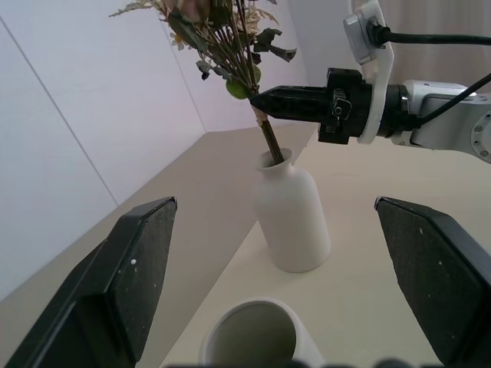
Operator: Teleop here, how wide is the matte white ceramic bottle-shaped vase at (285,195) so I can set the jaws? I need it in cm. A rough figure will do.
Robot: 7
